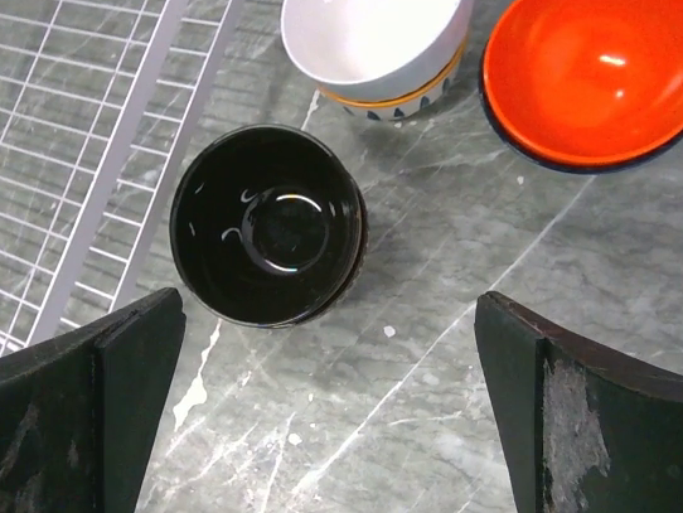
Query: If someone accidentally deleted half the image and the part of the orange-red bowl at [600, 61] vanished, which half went, right or left?
(A) left
(B) right
Result: (B)
Query: Looking at a transparency of this image from the side where it reads correctly, is the orange-red bowl at [600, 61] to the left or right?
(A) right
(B) left
Result: (A)
